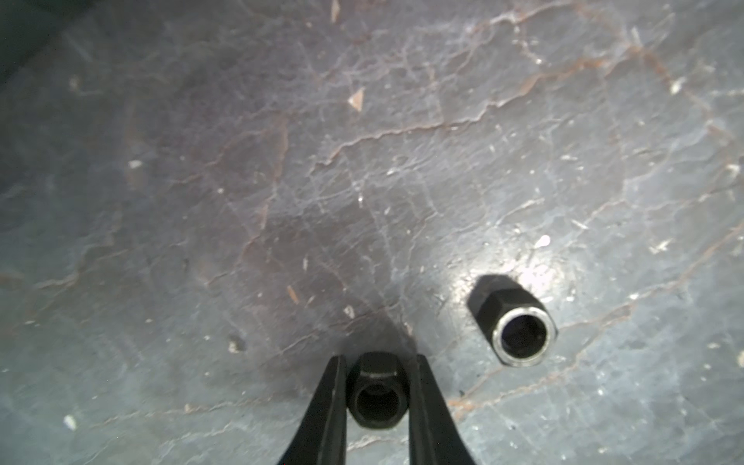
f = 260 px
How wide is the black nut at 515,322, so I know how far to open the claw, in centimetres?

2.0

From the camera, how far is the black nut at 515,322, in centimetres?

9.0

